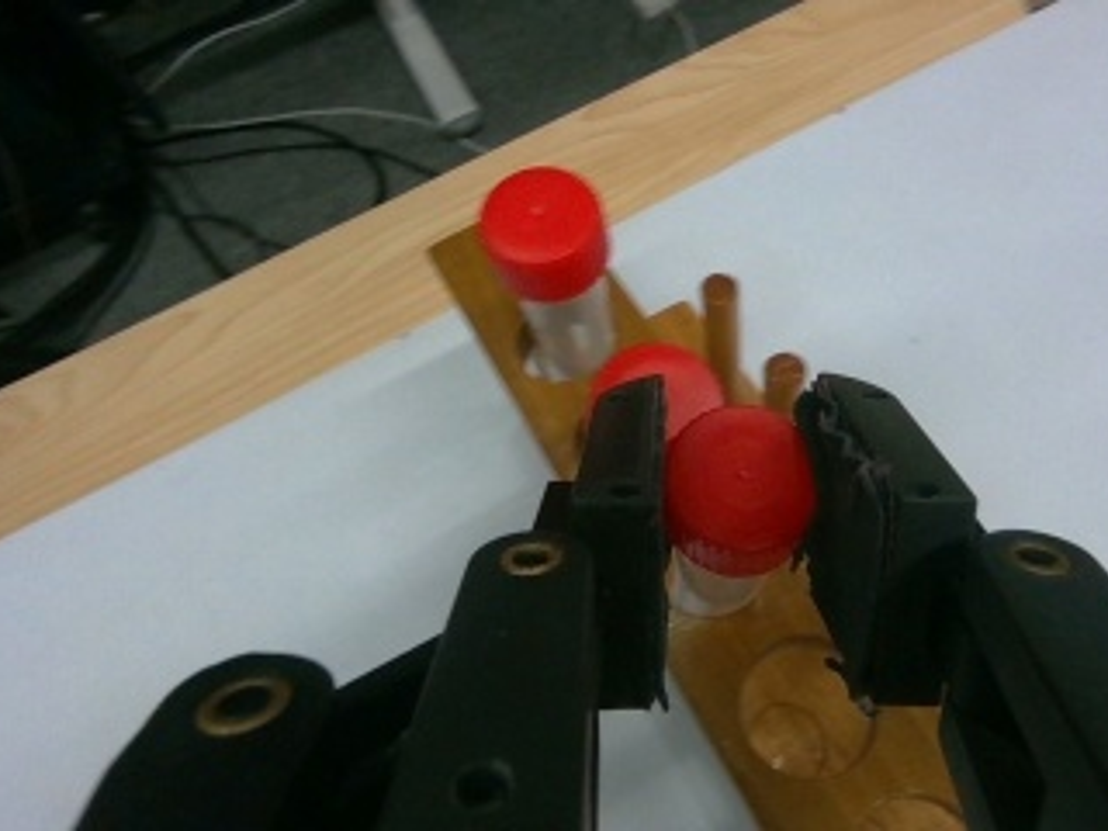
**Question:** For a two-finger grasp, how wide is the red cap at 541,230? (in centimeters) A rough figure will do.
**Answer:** The span of the red cap at 541,230 from edge to edge is 2 cm.

